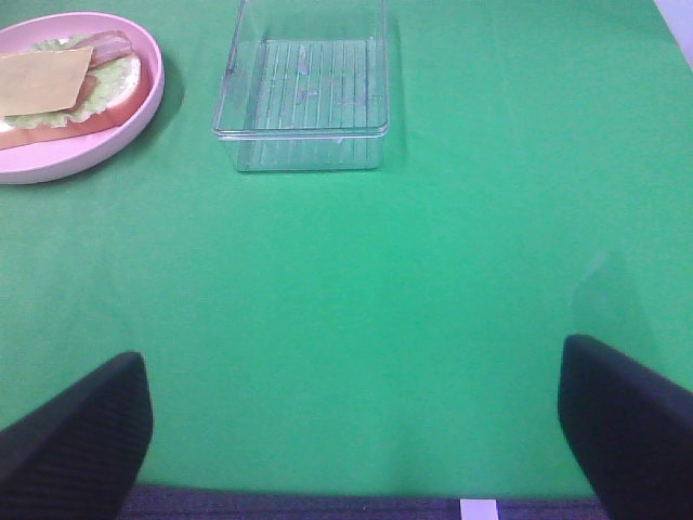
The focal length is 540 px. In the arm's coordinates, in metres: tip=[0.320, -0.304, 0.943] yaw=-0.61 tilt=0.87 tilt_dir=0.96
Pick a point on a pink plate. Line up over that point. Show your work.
Pink plate: pixel (54, 159)
Where the gripper would land: (336, 478)
Offset right in the picture ≈ -0.234 m
Offset up in the picture ≈ 0.246 m
Picture right, in the arm's axes = (cos(yaw), sin(yaw)) = (cos(-0.61), sin(-0.61)) = (0.820, -0.573)
Picture up, in the arm's axes = (-sin(yaw), cos(yaw)) = (0.573, 0.820)
Move = offset right × picture right + offset up × picture up = -0.234 × (0.820, -0.573) + 0.246 × (0.573, 0.820) = (-0.051, 0.336) m
Goal = tip + move = (0.320, -0.304) + (-0.051, 0.336) = (0.269, 0.032) m
Distance to move = √((-0.051)² + 0.336²) = 0.340 m
Lined up before moving (within 0.02 m)? 0.340 ≥ 0.02, so no
